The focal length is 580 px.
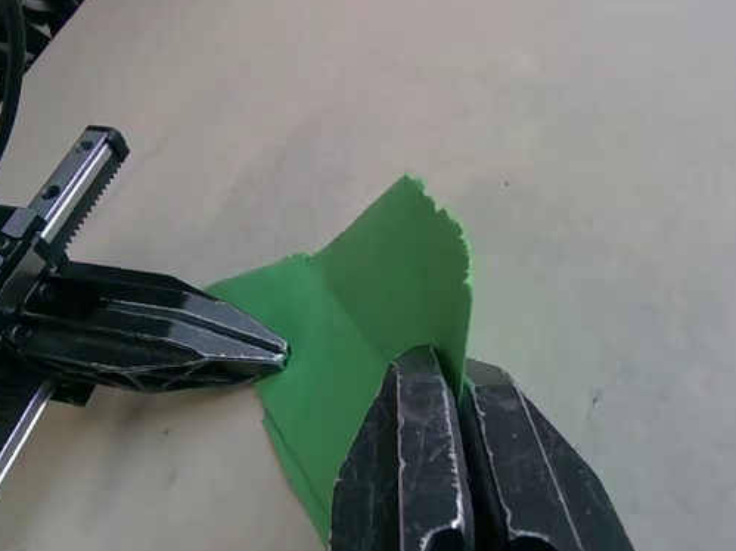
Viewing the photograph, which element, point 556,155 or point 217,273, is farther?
point 217,273

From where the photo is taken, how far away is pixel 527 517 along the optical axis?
5.8 centimetres

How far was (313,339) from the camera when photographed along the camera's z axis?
0.531ft

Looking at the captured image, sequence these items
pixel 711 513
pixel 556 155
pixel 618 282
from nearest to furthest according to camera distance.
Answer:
pixel 711 513 < pixel 618 282 < pixel 556 155

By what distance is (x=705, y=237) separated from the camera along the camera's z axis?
11.2 centimetres

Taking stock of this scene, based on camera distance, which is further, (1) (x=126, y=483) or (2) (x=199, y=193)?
(2) (x=199, y=193)

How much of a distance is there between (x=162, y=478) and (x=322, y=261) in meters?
0.08

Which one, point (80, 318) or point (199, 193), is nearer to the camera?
point (80, 318)

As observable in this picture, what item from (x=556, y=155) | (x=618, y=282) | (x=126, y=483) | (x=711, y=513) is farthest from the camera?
(x=126, y=483)

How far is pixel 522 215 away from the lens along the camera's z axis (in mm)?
141

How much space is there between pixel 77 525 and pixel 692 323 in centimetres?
18.2

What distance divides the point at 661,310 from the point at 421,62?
120mm

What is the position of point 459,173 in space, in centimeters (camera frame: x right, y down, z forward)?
(2.6, -2.8, 16.2)

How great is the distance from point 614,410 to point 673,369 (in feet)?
0.04

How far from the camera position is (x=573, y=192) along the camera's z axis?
0.446 ft

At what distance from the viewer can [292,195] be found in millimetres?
200

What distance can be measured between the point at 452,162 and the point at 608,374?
0.08 meters

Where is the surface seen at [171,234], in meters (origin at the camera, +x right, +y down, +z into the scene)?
(-0.077, -0.016, 0.233)

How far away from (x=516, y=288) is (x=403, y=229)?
3.0cm

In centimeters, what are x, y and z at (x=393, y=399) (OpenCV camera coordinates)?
(0.3, 1.6, 7.4)

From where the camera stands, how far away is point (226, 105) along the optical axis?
25.5 cm

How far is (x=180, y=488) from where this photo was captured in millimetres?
161

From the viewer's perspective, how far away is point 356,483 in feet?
0.21
